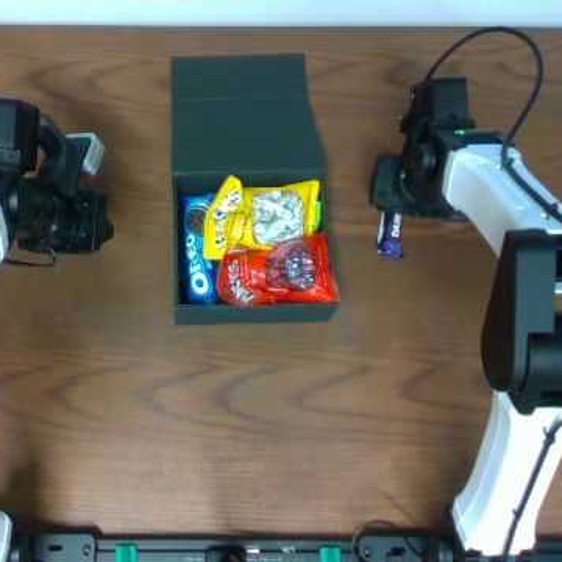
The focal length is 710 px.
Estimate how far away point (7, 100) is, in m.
0.649
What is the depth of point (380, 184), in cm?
88.5
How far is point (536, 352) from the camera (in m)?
0.526
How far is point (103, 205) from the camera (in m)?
0.747
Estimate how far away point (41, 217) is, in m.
0.699
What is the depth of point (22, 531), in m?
0.732
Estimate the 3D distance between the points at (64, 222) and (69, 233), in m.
0.017
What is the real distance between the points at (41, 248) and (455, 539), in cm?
51.5
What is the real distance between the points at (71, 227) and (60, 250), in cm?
3.8
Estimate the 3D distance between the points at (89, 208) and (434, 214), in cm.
43.1
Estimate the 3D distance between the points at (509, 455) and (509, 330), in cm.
12.5
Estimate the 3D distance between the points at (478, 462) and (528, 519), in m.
0.063
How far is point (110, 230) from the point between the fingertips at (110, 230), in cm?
1.0
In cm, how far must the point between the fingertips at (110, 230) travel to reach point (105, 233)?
2.2
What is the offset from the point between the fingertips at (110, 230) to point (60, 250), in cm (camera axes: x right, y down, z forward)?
-4.3, 2.8, -8.2
